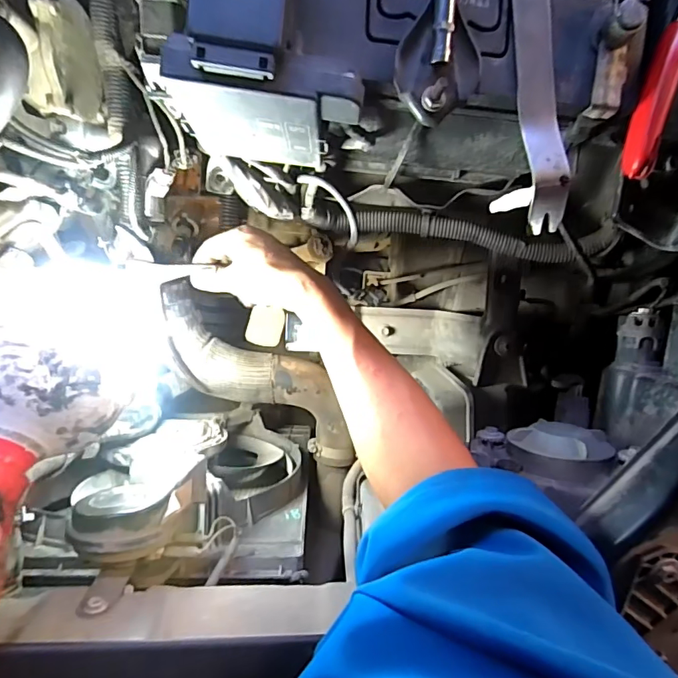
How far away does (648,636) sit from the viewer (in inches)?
11.25

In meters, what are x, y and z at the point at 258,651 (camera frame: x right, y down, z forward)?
(-0.042, 0.167, 0.255)

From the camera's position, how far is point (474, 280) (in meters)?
0.547

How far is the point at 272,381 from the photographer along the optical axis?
0.574 m

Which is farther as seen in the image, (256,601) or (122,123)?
(122,123)

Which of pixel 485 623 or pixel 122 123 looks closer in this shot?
pixel 485 623

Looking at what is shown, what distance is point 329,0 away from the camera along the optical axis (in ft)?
0.893

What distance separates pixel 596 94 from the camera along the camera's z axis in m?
0.272

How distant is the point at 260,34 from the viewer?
0.763ft

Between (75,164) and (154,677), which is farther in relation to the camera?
(75,164)

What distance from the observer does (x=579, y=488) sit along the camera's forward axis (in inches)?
12.37

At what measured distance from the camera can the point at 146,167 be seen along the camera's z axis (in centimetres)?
52.3

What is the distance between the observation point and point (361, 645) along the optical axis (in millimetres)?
222

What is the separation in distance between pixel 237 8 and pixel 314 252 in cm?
40.8

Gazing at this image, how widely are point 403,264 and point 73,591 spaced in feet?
1.527

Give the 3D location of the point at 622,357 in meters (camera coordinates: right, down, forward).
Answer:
(0.232, 0.016, 0.371)

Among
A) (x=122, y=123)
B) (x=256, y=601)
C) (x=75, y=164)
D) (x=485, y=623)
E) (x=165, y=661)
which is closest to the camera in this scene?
(x=485, y=623)

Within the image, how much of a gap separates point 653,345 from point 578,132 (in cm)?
17.9

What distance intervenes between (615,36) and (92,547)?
46.1 cm

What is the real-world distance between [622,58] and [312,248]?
1.376 ft

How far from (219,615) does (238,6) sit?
0.354 metres

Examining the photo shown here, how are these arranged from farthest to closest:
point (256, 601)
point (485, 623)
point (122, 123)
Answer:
1. point (122, 123)
2. point (256, 601)
3. point (485, 623)

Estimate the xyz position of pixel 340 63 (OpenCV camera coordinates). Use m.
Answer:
(0.002, -0.140, 0.248)
